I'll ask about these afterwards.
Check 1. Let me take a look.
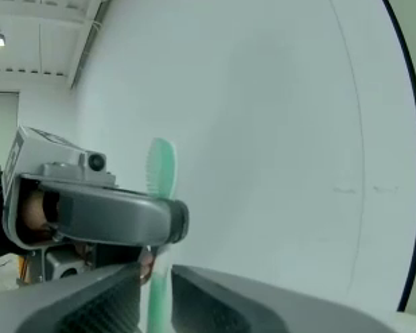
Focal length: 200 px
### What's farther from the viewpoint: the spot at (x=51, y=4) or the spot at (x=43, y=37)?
The spot at (x=43, y=37) is deeper.

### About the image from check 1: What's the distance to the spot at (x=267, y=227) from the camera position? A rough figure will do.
I'd estimate 0.5 m.

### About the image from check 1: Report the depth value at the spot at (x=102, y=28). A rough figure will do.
I'd estimate 1.7 m.

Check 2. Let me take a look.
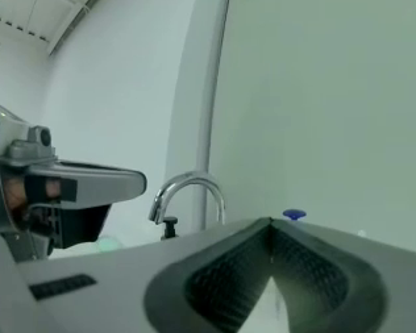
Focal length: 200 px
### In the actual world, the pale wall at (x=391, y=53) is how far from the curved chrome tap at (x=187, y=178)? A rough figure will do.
It's about 0.6 m.

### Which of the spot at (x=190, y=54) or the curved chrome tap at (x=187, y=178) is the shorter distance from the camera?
It's the curved chrome tap at (x=187, y=178).

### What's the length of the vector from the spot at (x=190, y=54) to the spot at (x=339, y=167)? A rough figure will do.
0.6 m

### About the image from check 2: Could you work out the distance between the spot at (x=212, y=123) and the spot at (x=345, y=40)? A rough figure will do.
Estimated: 0.5 m.

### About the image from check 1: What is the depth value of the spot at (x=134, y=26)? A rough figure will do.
Roughly 1.0 m from the viewpoint.

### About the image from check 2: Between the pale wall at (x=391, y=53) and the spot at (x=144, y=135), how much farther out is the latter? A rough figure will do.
The gap is 0.4 m.

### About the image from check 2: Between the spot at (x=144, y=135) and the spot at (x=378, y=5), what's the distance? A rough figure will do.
I'd say 0.9 m.

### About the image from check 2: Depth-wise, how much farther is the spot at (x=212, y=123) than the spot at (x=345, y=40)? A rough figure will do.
About 0.3 m.

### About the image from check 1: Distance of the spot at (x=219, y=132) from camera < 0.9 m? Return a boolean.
true

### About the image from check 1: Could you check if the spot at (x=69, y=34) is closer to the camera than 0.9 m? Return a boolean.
false

